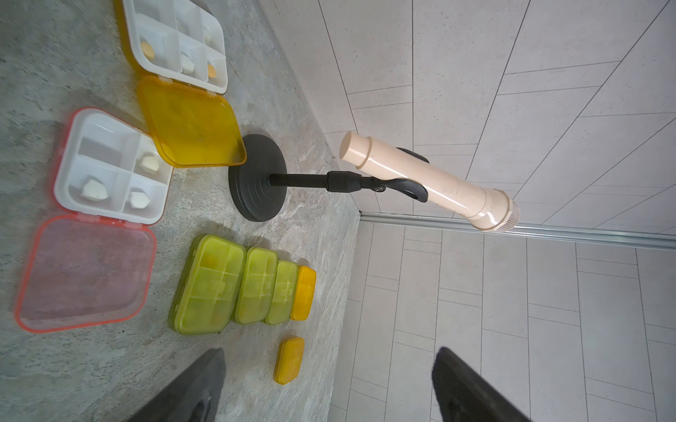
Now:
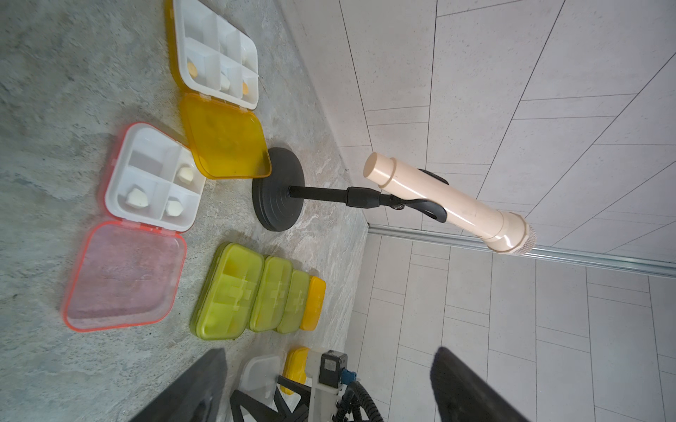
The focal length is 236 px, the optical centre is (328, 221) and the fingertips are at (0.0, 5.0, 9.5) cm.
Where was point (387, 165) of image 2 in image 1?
[362, 145]
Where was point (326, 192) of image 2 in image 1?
[306, 178]
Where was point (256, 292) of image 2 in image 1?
[239, 284]
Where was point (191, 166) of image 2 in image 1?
[154, 154]
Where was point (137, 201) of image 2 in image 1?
[95, 193]
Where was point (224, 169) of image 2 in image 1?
[192, 157]
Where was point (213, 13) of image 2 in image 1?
out of view
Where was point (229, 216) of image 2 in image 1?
[204, 207]
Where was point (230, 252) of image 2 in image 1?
[207, 244]
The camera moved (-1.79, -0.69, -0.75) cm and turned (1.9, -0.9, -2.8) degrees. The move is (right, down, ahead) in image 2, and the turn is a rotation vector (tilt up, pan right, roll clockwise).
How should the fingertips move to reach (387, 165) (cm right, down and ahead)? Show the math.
Match in image 1: (362, 145)
Lens distortion: small
Corrected for the turn = (362, 145) rotated by (-1.9, 0.9, 2.8) degrees = (369, 155)
Disparity in x = 369 - 387 = -18 px
Pixels from centre = 369 - 328 = 41 px
Depth = (focal length · move right - pixels from centre · move ahead) / disparity = (236 · (-1.79) - 41 · (-0.75)) / (-18) = (-422.44 - (-30.75)) / (-18) = -391.69 / (-18) = 21.8 cm
Right of the camera ≈ 5.4 cm
Down from the camera ≈ -4.8 cm
Offset = (right, down, depth) - fingertips = (5.4, -4.8, 21.8) - (0.0, 5.0, 9.5) = (5.4, -9.8, 12.3) cm
Is that point where the fingertips would close? no
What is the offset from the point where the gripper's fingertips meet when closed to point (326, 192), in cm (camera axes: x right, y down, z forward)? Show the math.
Match in image 1: (306, 178)
Lens distortion: small
Corrected for the turn = (306, 178) rotated by (-1.9, 0.9, 2.8) degrees = (312, 185)
Disparity in x = 312 - 326 = -14 px
Pixels from centre = 312 - 328 = -16 px
Depth = (focal length · move right - pixels from centre · move ahead) / disparity = (236 · (-1.79) - (-16) · (-0.75)) / (-14) = (-422.44 - 12) / (-14) = -434.44 / (-14) = 31.0 cm
Right of the camera ≈ -0.3 cm
Down from the camera ≈ -3.6 cm
Offset = (right, down, depth) - fingertips = (-0.3, -3.6, 31.0) - (0.0, 5.0, 9.5) = (-0.3, -8.6, 21.5) cm
Is that point where the fingertips would close? no
